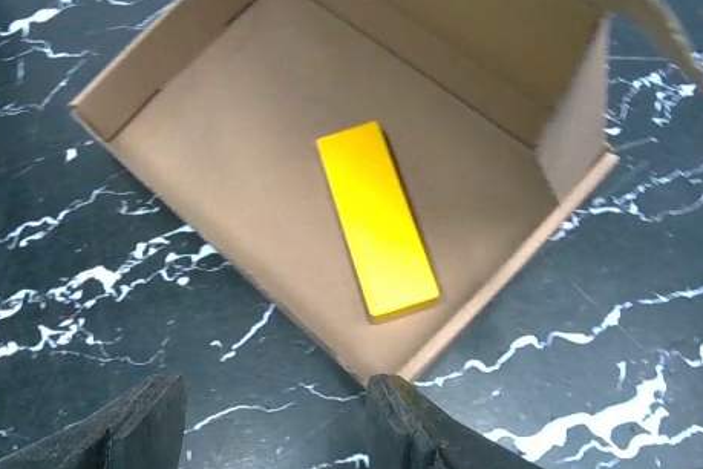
In a straight line, is the thin brown corrugated-cardboard paper box at (466, 46) more than 0.3 m from where the gripper's fingertips are?
a. No
b. Yes
a
How should the gripper move sideways to line up with the yellow block at (391, 264): to the left or to the right?
a. right
b. left
a
To place the thin brown corrugated-cardboard paper box at (466, 46) at the yellow block at (391, 264), would a person move it down or up in the picture?
a. up
b. down
b
